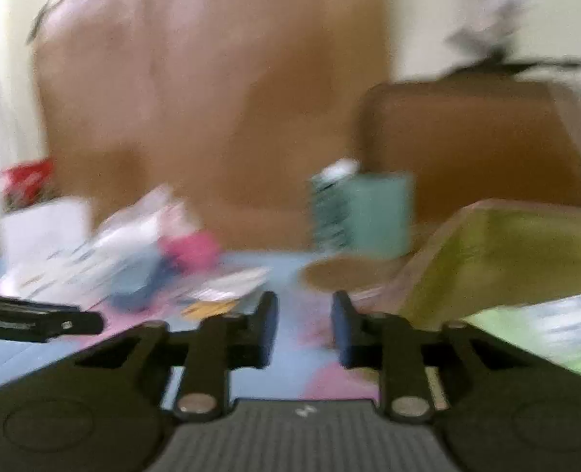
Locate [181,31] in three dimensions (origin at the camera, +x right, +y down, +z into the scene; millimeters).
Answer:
(-181, -325, 488)

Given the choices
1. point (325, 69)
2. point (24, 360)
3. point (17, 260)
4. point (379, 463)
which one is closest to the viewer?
point (379, 463)

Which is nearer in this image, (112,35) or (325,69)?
(325,69)

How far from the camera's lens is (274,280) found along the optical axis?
413mm

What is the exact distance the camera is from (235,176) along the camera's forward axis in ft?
1.75

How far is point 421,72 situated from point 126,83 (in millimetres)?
502

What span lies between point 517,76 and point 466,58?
2.63 inches

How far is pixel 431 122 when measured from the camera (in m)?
0.36

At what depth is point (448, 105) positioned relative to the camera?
0.35 meters

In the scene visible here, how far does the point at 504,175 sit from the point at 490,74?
4.81 inches

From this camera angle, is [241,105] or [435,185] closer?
[435,185]

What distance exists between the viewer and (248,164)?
20.38 inches

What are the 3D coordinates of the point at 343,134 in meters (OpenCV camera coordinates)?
(0.066, -0.129, 0.439)

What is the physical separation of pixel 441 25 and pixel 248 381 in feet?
1.39

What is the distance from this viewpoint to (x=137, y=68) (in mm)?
542

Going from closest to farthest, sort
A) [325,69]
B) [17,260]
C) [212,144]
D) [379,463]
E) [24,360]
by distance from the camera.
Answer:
[379,463], [24,360], [17,260], [325,69], [212,144]

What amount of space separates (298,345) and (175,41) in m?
0.50

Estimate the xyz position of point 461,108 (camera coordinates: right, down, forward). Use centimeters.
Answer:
(18.9, -13.9, 34.5)

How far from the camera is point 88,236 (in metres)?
0.43

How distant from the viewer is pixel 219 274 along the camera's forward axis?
448mm

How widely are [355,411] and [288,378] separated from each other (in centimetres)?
19.8

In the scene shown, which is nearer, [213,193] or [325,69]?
[325,69]

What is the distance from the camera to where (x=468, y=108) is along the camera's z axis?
0.34 m
